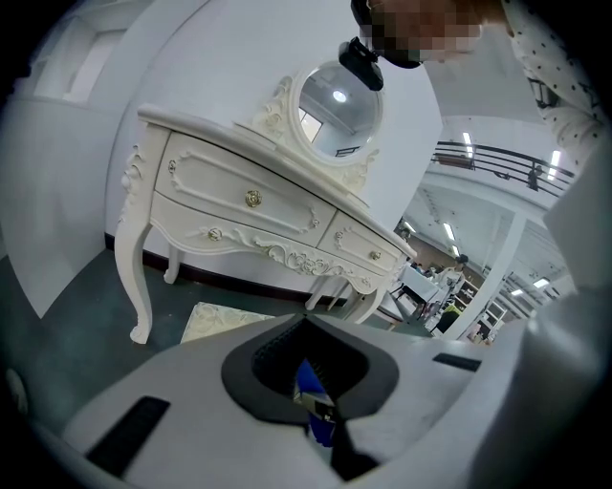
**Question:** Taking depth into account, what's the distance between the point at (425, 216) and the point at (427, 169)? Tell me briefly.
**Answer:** approx 214.1 cm

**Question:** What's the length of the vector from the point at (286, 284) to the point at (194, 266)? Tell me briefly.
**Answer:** Just about 58.4 cm.

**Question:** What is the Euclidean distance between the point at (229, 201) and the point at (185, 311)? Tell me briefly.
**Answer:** Roughly 68.8 cm in a straight line.

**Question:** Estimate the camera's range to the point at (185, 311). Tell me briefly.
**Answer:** Roughly 56.0 cm from the viewpoint.

